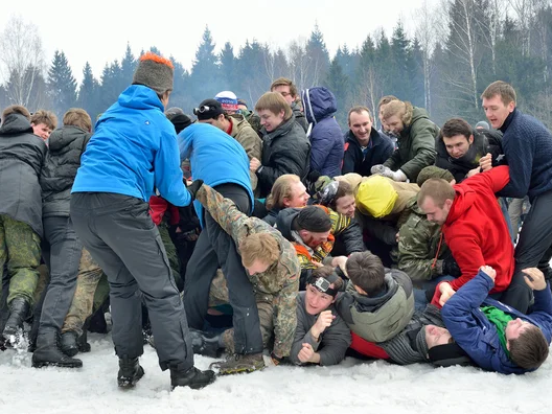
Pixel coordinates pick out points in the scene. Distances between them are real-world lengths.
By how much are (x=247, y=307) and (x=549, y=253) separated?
2.69 meters

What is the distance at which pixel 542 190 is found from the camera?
4.72m

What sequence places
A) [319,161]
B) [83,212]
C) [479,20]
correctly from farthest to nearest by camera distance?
1. [479,20]
2. [319,161]
3. [83,212]

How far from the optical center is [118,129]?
368 cm

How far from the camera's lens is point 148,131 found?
12.0ft

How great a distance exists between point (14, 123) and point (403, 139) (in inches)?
154

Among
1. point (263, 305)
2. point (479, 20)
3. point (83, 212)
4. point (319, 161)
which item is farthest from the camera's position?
point (479, 20)

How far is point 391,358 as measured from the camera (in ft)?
13.8

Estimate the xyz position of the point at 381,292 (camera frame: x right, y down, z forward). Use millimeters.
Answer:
(763, 619, 4091)

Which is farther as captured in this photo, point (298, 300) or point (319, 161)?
point (319, 161)

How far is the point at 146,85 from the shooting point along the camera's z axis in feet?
12.6

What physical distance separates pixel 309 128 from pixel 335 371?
309 cm

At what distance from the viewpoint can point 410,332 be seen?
13.7 feet

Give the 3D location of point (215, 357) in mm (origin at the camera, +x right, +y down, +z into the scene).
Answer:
(-472, 1177, 4385)

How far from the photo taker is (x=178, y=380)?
3.59 m

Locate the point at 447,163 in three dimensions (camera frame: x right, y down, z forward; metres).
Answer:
(1.63, -0.41, 5.37)

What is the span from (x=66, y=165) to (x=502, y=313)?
12.6 feet

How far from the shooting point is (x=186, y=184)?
427 centimetres

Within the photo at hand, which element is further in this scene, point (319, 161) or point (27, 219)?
point (319, 161)

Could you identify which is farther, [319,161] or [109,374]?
[319,161]

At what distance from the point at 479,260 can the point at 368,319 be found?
998 mm

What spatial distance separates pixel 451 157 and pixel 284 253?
2118 mm

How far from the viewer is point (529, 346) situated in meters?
3.69
